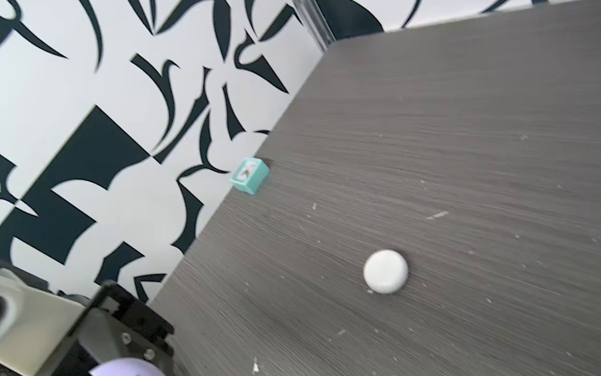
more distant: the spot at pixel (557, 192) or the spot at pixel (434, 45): The spot at pixel (434, 45)
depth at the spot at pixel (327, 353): 41.7 centimetres
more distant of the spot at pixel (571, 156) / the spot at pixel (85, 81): The spot at pixel (85, 81)
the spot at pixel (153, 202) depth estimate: 71.7 centimetres
